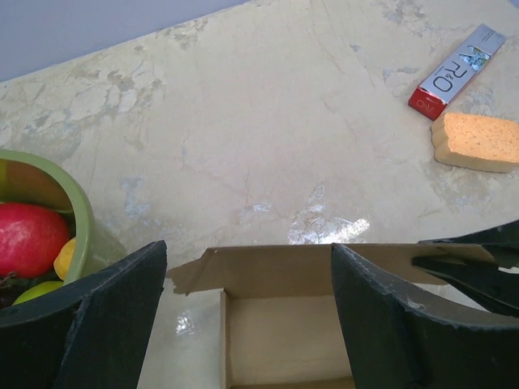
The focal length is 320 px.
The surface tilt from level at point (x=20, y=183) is 86°.
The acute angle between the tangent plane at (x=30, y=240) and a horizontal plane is 37°.
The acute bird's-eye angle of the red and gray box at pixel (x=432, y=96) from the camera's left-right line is 45°.
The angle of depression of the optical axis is 67°.
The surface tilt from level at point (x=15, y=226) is 18°.
